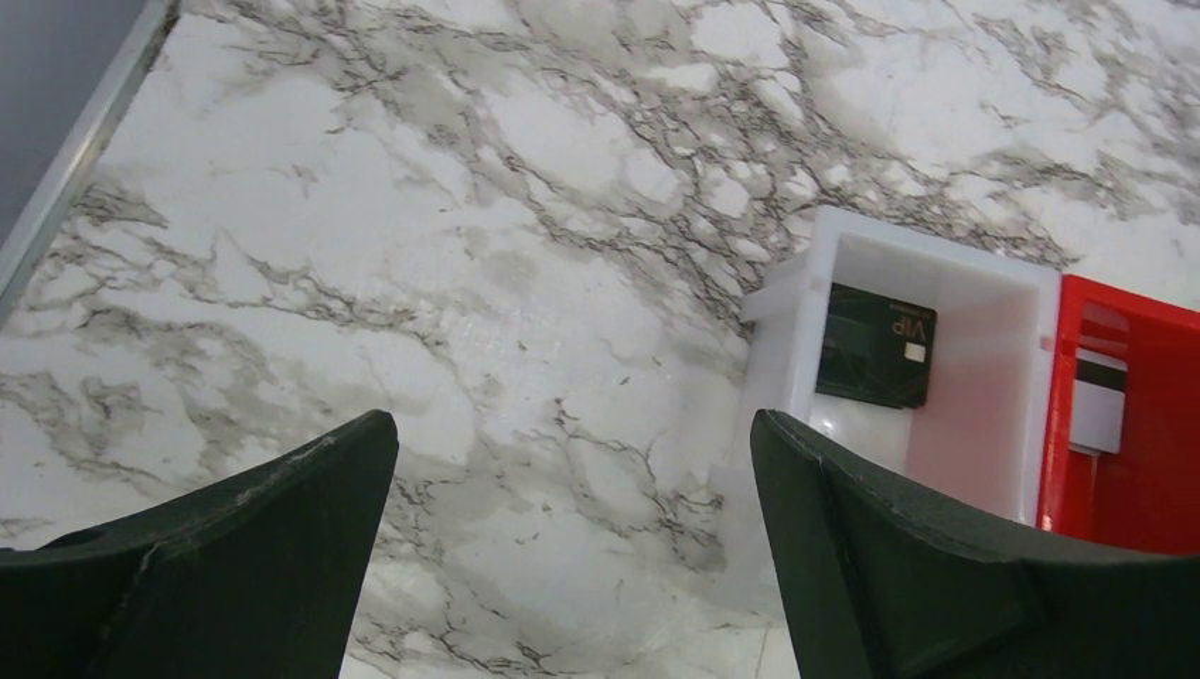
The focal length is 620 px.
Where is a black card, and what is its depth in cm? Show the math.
Position in the image: (876, 350)
Edges: (869, 402), (886, 297)
Span in pixels = sqrt((886 - 869)^2 + (402 - 297)^2) = 106 px
Physical span: about 5.7 cm
Distance = focal length * physical span / span in pixels = 620 * 5.7 / 106 = 33.3 cm
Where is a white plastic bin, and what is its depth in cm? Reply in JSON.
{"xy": [960, 444], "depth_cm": 30.0}
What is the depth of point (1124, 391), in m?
0.347
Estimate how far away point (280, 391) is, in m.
0.291
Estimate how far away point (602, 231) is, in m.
0.325
